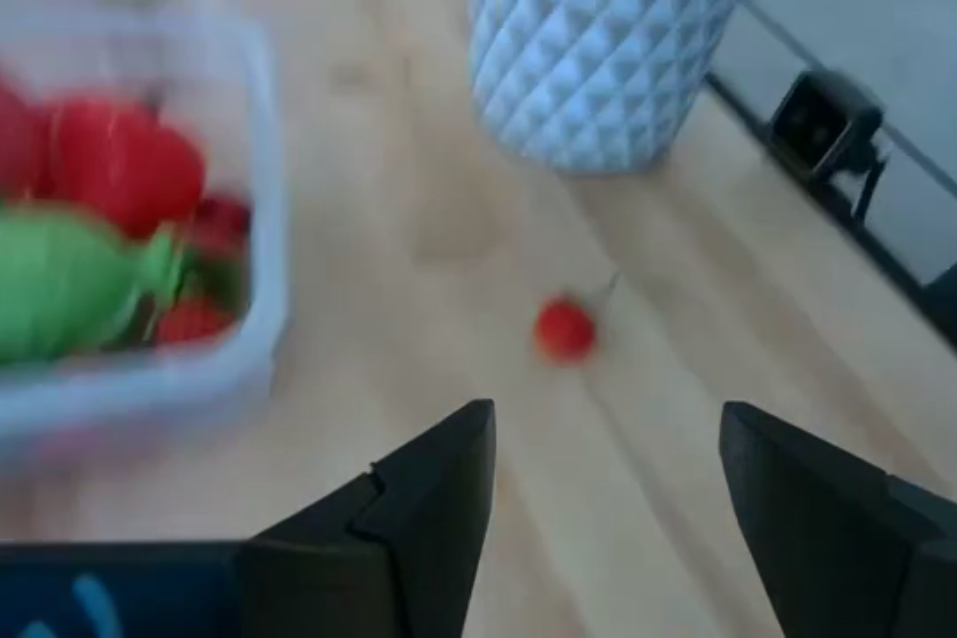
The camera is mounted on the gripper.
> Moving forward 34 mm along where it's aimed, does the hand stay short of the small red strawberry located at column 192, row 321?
yes
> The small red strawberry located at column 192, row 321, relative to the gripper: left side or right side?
left
